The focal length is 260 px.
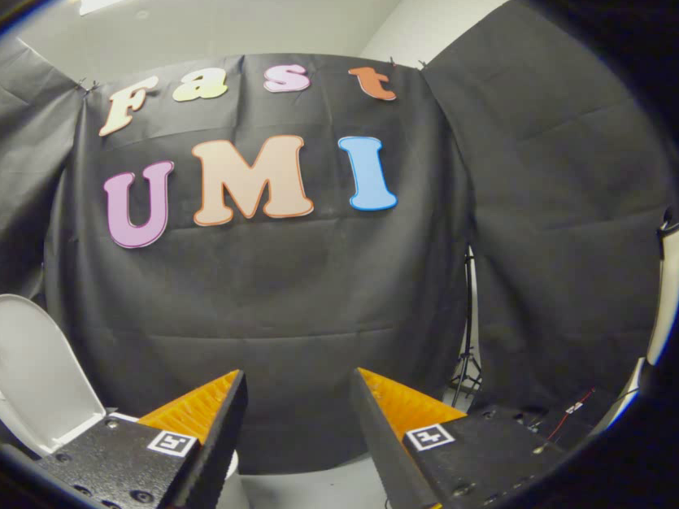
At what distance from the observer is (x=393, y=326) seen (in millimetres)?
780

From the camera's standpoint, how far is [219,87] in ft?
2.45

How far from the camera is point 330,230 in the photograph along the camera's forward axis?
77.4 cm

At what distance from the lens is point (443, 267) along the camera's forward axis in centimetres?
87.0

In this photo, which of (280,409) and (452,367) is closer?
(280,409)

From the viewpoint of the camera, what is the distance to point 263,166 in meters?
0.74

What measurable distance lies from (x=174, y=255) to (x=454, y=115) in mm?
1257

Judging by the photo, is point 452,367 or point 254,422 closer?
point 254,422

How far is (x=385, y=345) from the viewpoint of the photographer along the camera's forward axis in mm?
768

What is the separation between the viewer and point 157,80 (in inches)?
27.30

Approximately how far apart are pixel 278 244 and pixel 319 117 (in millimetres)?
544

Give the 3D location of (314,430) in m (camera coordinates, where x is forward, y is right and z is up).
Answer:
(0.683, -0.057, -0.678)

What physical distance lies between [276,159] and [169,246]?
45.3 centimetres

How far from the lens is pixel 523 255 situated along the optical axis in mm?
701

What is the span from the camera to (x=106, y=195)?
0.62 meters

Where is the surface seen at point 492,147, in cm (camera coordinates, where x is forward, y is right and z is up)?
(77.9, 59.5, 45.2)

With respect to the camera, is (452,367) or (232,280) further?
(452,367)

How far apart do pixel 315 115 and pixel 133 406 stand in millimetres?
1403

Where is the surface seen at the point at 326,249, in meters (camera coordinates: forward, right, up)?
(0.766, -0.037, 0.018)

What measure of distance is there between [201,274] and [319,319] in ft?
1.23

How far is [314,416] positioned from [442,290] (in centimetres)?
65.1
